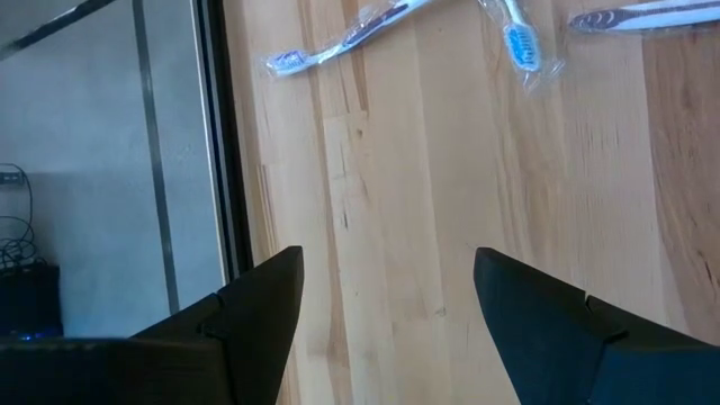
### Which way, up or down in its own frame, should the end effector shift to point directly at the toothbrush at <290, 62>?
up

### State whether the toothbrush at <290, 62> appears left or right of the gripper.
left

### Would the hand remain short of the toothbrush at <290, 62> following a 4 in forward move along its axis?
yes

